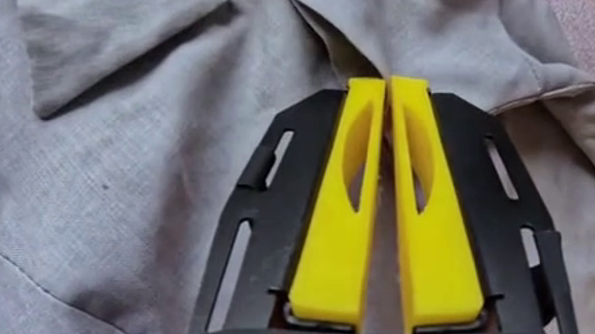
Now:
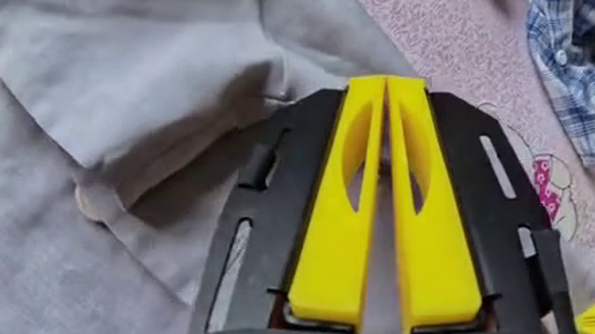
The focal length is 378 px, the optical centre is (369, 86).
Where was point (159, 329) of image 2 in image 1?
hidden
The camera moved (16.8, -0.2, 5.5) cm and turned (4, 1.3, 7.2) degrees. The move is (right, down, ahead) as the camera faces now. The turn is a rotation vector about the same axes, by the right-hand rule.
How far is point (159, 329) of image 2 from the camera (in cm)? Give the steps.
Match in image 1: hidden, so can't triangulate
Depth by eye ≈ 16.1 cm
